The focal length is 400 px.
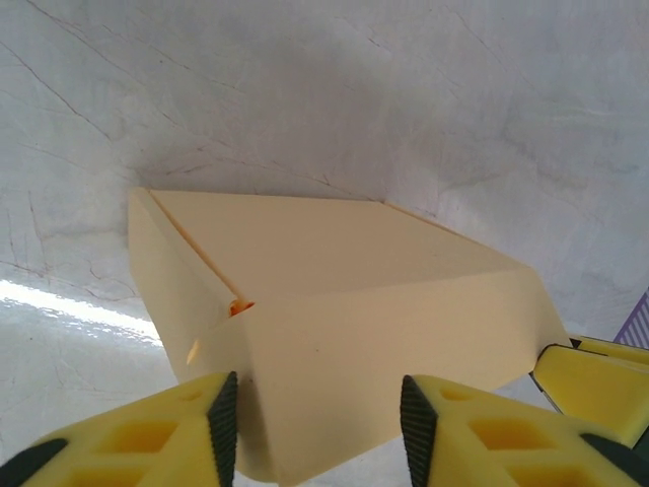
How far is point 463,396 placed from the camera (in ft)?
0.249

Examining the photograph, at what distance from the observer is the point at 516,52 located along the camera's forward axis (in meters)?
0.271

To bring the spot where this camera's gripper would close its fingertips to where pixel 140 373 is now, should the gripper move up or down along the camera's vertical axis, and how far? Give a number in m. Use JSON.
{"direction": "down", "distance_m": 0.034}

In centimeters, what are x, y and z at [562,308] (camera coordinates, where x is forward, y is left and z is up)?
(45.3, -28.0, -7.3)

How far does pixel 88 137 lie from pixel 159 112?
0.031 meters

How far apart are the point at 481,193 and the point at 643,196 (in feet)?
0.959

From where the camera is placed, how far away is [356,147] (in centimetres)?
23.3

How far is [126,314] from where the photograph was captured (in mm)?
198

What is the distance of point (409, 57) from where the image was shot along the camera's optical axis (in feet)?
0.752

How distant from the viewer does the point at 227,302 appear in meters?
0.102

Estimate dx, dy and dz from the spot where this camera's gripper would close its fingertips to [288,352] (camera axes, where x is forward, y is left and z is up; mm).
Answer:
(8, 8, 8)

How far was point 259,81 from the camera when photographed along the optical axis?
191mm

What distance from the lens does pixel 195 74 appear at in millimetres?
176

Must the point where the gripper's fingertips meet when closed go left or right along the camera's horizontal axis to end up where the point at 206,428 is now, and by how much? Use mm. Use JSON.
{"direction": "left", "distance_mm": 19}

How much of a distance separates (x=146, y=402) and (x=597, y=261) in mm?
519

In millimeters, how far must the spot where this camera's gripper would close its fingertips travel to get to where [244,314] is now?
27

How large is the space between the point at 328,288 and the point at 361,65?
0.148 metres

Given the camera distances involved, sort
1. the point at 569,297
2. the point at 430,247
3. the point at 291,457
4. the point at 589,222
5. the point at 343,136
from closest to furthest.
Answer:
the point at 291,457 → the point at 430,247 → the point at 343,136 → the point at 589,222 → the point at 569,297

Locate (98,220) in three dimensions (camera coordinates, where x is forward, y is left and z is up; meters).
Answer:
(0.177, 0.098, 0.011)

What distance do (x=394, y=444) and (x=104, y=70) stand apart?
369 mm

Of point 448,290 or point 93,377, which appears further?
point 93,377

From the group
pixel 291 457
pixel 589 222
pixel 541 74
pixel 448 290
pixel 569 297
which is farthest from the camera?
pixel 569 297

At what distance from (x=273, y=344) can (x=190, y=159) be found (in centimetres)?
12.0

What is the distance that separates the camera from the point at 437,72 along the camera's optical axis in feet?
0.798

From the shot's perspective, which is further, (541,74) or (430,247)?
(541,74)

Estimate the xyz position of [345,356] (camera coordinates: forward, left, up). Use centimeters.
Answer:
(11.0, -0.7, -3.1)
